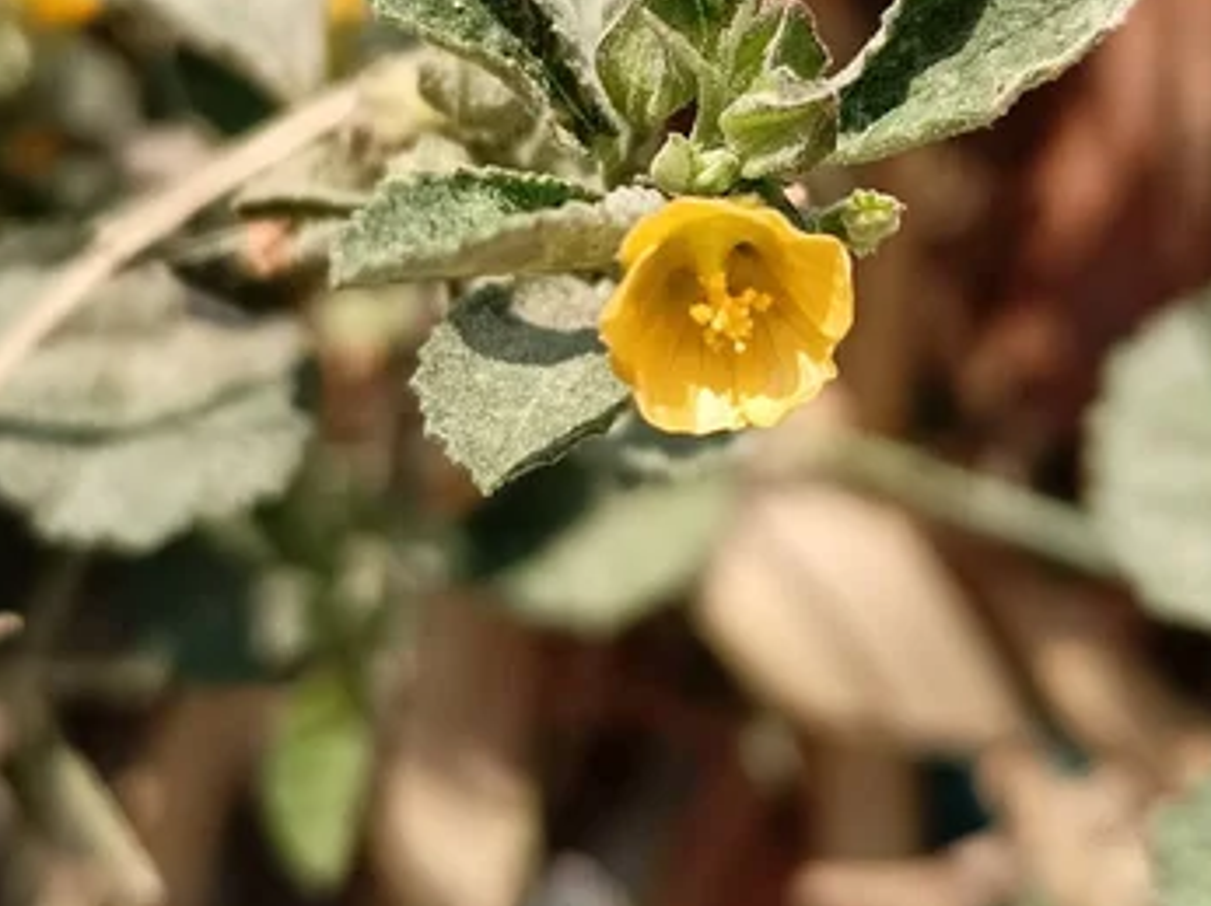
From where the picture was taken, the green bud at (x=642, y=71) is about 21.1 centimeters away.
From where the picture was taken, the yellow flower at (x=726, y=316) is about 20.3 centimeters away.
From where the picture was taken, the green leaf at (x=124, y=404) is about 25.6 centimeters away.
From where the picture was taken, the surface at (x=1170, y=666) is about 33.4 centimeters away.
